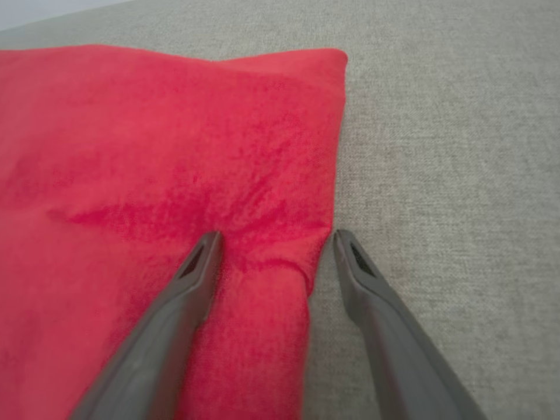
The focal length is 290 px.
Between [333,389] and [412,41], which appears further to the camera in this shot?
[412,41]

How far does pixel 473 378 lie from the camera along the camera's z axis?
2.93 inches

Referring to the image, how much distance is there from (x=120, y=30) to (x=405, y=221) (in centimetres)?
27.3

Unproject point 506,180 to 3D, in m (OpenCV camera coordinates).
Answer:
(0.083, -0.011, 0.102)

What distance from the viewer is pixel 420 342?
0.064 metres

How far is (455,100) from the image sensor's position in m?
0.127

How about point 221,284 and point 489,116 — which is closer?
point 221,284

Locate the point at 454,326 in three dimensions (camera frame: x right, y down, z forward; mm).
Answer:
(53, 35, 82)

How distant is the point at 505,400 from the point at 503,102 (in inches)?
4.57

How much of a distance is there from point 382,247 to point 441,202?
0.028 metres

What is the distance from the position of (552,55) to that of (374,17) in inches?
3.76

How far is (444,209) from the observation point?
101mm

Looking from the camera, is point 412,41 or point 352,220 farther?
point 412,41

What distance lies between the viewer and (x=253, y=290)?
9.3cm

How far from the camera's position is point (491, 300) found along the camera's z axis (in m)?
0.084

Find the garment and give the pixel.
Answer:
(118,174)

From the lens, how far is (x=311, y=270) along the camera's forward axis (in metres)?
0.098

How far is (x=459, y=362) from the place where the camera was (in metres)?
0.077
